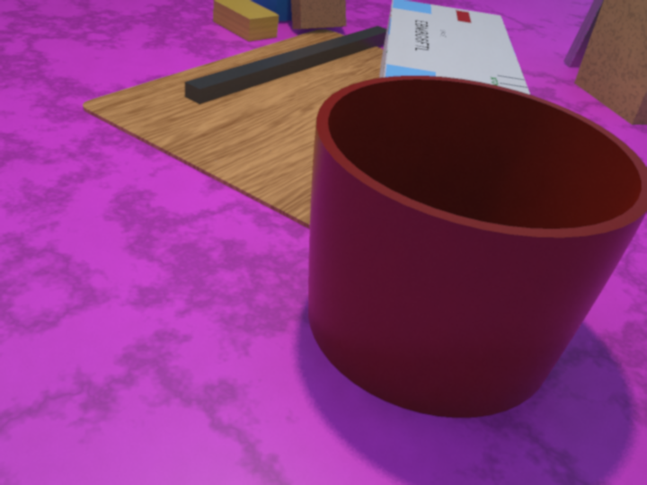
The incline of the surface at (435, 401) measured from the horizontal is 84°.
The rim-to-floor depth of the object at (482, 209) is 3.6 inches.
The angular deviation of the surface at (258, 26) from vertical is 0°.
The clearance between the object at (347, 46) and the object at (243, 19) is 2.2 inches.
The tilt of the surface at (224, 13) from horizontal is 90°.
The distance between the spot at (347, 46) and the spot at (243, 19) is 3.8 inches.
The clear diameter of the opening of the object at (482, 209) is 4.8 inches.
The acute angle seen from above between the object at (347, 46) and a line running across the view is 51°.
